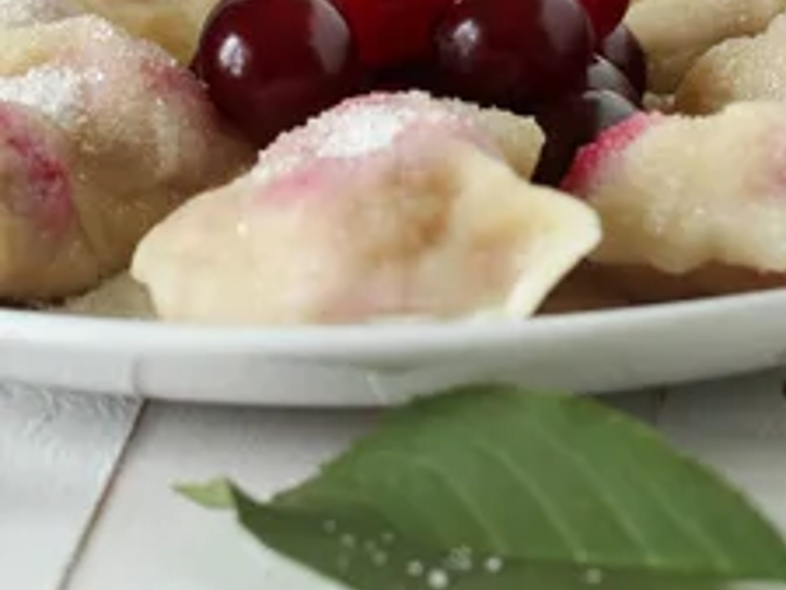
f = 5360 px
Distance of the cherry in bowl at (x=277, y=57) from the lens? 74.0 cm
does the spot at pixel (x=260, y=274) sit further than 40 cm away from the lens Yep
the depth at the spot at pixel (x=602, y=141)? 73.6 cm
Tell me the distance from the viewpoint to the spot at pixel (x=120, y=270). 74.0 cm
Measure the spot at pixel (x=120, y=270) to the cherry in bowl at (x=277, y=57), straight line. 3.7 cm
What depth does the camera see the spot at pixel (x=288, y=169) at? 71.6 cm
